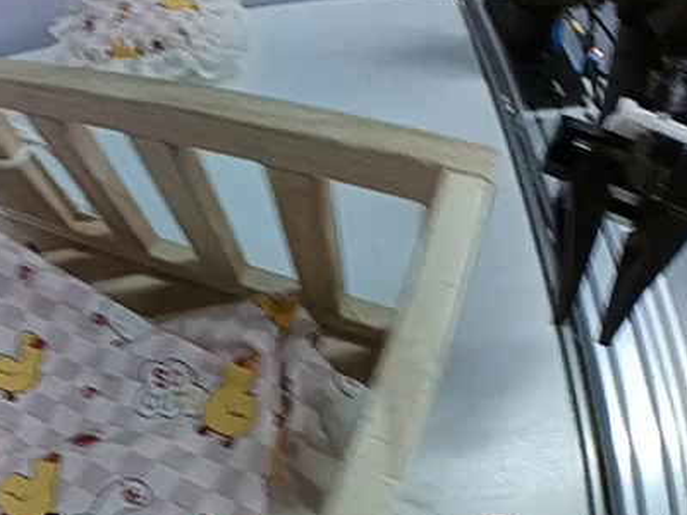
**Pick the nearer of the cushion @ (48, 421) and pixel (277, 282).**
Of the cushion @ (48, 421) and pixel (277, 282), the shallower in depth is the cushion @ (48, 421).

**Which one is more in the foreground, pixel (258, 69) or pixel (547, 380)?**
Of pixel (258, 69) and pixel (547, 380), the camera is closer to pixel (547, 380).

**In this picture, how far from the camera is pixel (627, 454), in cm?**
Pixel (627, 454) is at a depth of 42.1 centimeters.

